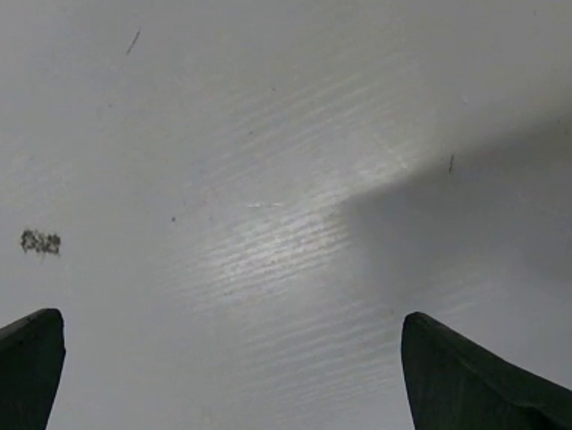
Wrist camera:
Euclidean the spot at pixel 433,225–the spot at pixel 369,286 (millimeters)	34
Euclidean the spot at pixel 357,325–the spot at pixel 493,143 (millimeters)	83
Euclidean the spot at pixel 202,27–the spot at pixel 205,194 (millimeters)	67
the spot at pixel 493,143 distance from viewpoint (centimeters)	19.8
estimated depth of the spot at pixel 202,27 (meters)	0.238
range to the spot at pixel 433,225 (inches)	8.2
